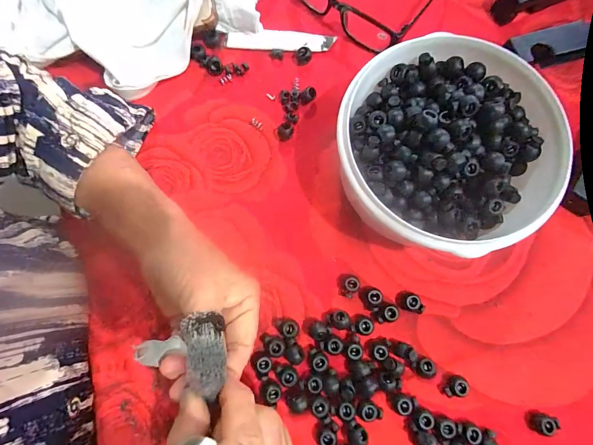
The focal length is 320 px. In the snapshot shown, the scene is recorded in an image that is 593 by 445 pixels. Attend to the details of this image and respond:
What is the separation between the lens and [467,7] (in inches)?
13.83

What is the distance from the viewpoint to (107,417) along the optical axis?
0.244 m

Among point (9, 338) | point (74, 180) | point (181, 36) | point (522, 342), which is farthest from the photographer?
point (181, 36)

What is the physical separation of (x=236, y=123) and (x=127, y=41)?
0.389ft

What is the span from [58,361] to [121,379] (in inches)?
2.05

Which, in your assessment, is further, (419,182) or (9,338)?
(419,182)

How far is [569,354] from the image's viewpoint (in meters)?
0.269

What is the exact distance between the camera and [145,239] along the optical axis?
9.08 inches

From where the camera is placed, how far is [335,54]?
327mm

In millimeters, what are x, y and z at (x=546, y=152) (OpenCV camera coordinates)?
(196, -55, 255)

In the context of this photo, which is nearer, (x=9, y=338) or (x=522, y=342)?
(x=9, y=338)

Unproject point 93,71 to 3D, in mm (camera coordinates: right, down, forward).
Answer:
(-196, -145, 312)

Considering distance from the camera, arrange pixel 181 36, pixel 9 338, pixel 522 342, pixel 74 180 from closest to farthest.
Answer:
1. pixel 9 338
2. pixel 74 180
3. pixel 522 342
4. pixel 181 36

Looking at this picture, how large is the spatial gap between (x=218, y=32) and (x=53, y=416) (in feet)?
1.120

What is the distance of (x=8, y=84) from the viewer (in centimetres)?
22.8

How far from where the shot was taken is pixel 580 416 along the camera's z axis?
0.262 metres

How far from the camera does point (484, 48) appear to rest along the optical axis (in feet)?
0.805

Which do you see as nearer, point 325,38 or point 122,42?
point 122,42

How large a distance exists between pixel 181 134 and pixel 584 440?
425mm

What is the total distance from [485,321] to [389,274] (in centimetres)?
8.7

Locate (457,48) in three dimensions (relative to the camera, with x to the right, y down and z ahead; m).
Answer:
(0.124, -0.135, 0.251)

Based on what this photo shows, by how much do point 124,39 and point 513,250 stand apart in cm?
39.3

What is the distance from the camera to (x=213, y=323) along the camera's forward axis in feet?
0.663
